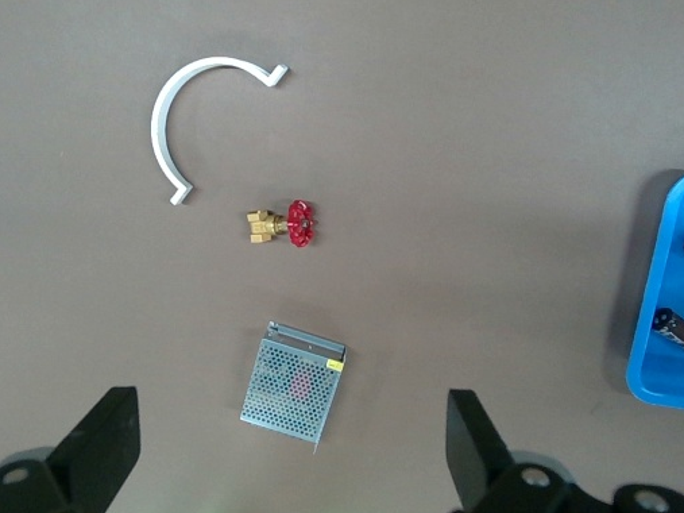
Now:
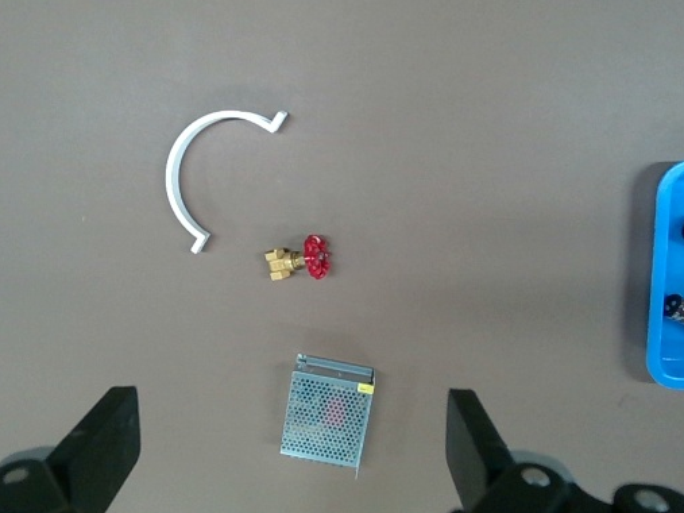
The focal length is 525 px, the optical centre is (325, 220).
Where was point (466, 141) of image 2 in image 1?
[473, 121]
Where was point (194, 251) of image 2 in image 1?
[174, 202]
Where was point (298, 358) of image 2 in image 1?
[270, 326]
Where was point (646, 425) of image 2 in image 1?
[616, 436]
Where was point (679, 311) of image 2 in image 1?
[668, 326]
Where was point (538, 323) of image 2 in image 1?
[522, 320]
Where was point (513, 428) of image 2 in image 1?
hidden
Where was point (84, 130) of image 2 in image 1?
[70, 59]
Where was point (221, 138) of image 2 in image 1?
[215, 86]
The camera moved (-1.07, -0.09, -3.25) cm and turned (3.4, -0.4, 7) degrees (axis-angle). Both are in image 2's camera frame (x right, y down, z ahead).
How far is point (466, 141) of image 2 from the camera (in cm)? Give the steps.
Same point in image 1: (473, 121)
Lens distortion: small
Corrected for the turn = (473, 121) rotated by (-3.4, 0.4, -7) degrees = (464, 135)
Parallax in y = 135 - 141 = -6 px, too small to triangulate
Estimated depth ~ 61.2 cm
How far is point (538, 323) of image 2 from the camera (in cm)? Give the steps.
Same point in image 1: (522, 320)
Lens distortion: small
Corrected for the turn = (522, 320) rotated by (-3.4, 0.4, -7) degrees = (541, 327)
Parallax in y = 327 - 323 = 4 px, too small to triangulate
Estimated depth ~ 63.1 cm
